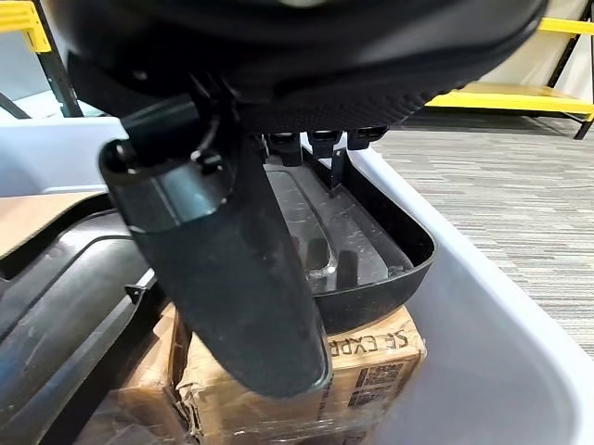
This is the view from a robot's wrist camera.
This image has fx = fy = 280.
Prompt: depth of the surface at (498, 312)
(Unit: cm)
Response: Close to 14.5 centimetres.

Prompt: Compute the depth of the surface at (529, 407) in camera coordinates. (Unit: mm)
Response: Roughly 127 millimetres.

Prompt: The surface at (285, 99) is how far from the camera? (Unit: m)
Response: I'd say 0.062 metres.

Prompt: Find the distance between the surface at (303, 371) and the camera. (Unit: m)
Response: Close to 0.094 metres.

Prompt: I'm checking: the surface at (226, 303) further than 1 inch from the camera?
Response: Yes.

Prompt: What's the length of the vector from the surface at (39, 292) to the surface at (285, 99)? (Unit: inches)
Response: ~10.1 inches

